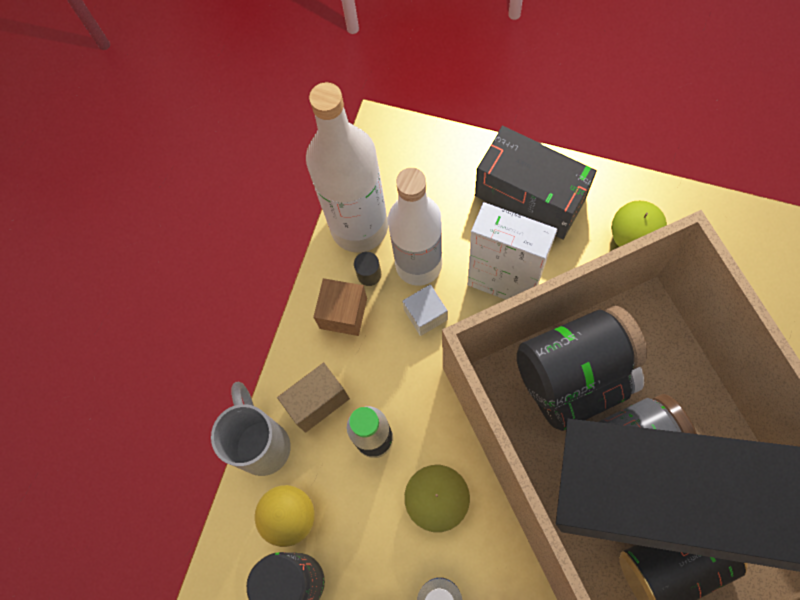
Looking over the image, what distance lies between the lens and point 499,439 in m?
0.761

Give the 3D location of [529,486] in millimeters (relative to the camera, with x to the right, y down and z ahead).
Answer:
(122, 176, 746)

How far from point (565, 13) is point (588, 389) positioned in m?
1.303

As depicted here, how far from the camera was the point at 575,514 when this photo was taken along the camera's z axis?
750 millimetres

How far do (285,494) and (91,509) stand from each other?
85.4 centimetres

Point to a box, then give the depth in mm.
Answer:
[313, 397], 895 mm

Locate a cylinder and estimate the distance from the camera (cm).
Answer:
[367, 268], 96.4 cm

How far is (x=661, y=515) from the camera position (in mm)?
730

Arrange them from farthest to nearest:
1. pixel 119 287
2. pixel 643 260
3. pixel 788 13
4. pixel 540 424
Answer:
pixel 788 13, pixel 119 287, pixel 540 424, pixel 643 260

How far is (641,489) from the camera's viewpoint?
743 millimetres

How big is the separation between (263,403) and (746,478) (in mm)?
539

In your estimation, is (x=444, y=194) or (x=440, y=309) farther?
(x=444, y=194)

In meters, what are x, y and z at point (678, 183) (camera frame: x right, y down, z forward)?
(0.359, -0.150, 1.019)

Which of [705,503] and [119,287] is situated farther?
[119,287]

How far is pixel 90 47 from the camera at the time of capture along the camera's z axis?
6.188 feet

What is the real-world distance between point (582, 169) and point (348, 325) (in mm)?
337

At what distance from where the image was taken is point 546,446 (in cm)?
92.1

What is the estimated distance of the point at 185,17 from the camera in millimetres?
1898

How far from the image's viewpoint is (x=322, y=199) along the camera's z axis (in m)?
0.889
